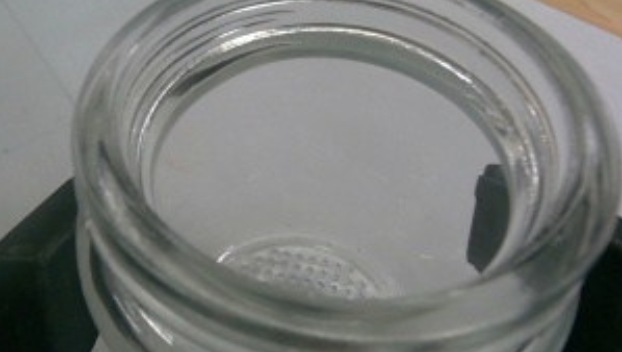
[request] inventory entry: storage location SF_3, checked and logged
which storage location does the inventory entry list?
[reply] the entry lists storage location SF_3.
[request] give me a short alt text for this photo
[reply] a close-up looking down into an open, clear threaded jar between dark gripper parts.
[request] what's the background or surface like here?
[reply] it's mostly a plain pale grey or whitish surface, with a bit of tan-brown in the top right corner.
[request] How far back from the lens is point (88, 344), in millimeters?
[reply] 75 millimetres
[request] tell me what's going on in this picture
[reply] it's a close, slightly blurry view down over the open mouth of a clear, lidless jar with threads around its neck. the bottom of the jar has a patch of small raised bumps. dark gripper parts show on either side, and the background is mostly pale grey.
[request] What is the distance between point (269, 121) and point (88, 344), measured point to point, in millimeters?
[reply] 181 millimetres
